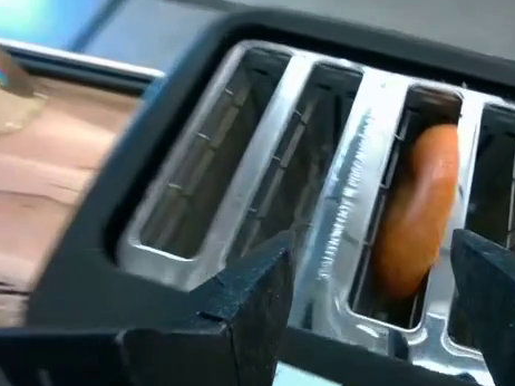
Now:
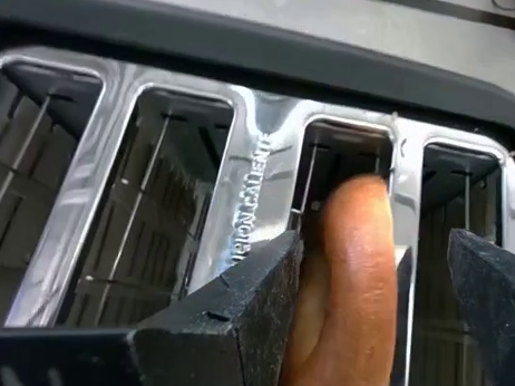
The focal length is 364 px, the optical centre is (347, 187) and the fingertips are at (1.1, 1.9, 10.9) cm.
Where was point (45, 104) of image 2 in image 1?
[250, 76]
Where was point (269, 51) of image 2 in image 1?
[390, 44]
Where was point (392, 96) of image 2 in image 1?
[464, 71]
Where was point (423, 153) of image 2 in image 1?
[482, 113]
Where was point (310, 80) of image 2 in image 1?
[413, 60]
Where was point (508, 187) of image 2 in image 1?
out of view
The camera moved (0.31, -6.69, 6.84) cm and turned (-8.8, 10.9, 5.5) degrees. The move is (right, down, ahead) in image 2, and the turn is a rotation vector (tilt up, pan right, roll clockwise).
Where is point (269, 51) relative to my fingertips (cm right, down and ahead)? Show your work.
Match in image 1: (390, 44)
Lens distortion: small
With the camera's turn undone = (390, 44) rotated by (8.8, -10.9, -5.5) degrees = (303, -26)
Parallax in y = -26 - 51 = -77 px
Pixels from centre = -26 - 187 = -213 px
Depth = (focal length * move down - pixels from centre * move ahead) / parallax = (364 * (-6.69) - (-213) * 6.84) / (-77) = (-2435.16 - (-1456.92)) / (-77) = -978.24 / (-77) = 12.7 cm
Right of the camera = (x - centre x) * depth / focal length = (269 - 347) * 12.7 / 364 = -2.7 cm
Down from the camera = (y - centre y) * depth / focal length = (51 - 187) * 12.7 / 364 = -4.7 cm
Offset = (right, down, depth) - fingertips = (-2.7, -4.7, 12.7) - (1.1, 1.9, 10.9) = (-3.8, -6.6, 1.8) cm
Is that point where the fingertips would close? no
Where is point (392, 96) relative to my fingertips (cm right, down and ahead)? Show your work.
Match in image 1: (464, 71)
Lens distortion: small
With the camera's turn undone = (464, 71) rotated by (8.8, -10.9, -5.5) degrees = (382, 4)
Parallax in y = 4 - 96 = -92 px
Pixels from centre = 4 - 187 = -183 px
Depth = (focal length * move down - pixels from centre * move ahead) / parallax = (364 * (-6.69) - (-183) * 6.84) / (-92) = (-2435.16 - (-1251.72)) / (-92) = -1183.44 / (-92) = 12.9 cm
Right of the camera = (x - centre x) * depth / focal length = (392 - 347) * 12.9 / 364 = 1.6 cm
Down from the camera = (y - centre y) * depth / focal length = (96 - 187) * 12.9 / 364 = -3.2 cm
Offset = (right, down, depth) - fingertips = (1.6, -3.2, 12.9) - (1.1, 1.9, 10.9) = (0.5, -5.1, 2.0) cm
Is that point where the fingertips would close? no
